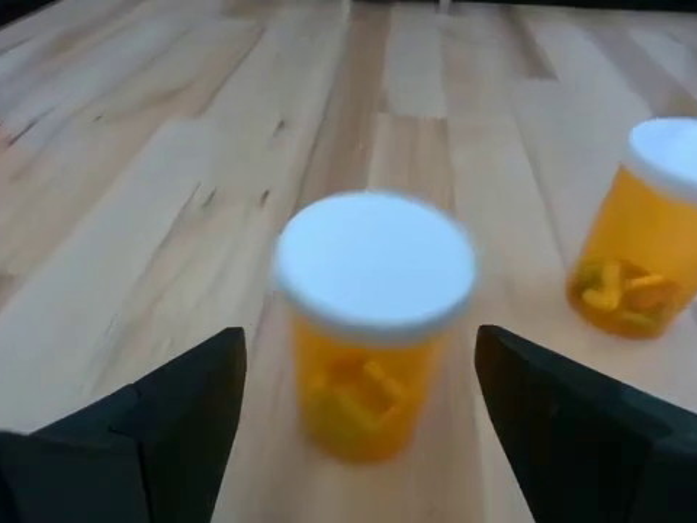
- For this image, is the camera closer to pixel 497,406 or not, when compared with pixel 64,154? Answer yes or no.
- yes
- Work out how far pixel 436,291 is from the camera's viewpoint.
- 10 cm
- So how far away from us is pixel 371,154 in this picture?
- 27 cm
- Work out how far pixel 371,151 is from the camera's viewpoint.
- 27 cm
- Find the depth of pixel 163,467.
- 6 cm
